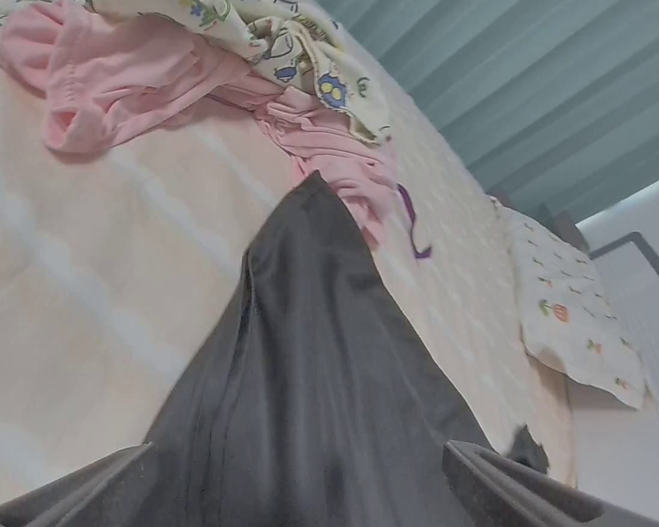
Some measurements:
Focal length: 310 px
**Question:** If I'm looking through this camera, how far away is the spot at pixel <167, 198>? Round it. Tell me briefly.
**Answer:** Somewhere near 18 cm.

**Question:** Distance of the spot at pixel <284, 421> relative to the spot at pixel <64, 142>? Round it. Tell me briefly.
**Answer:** Best guess: 20 cm.

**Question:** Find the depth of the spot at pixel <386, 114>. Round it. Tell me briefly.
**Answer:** 32 cm, roughly.

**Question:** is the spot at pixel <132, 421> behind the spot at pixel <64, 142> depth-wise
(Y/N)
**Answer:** N

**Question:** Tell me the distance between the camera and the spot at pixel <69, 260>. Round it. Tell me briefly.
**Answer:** Somewhere near 12 cm.

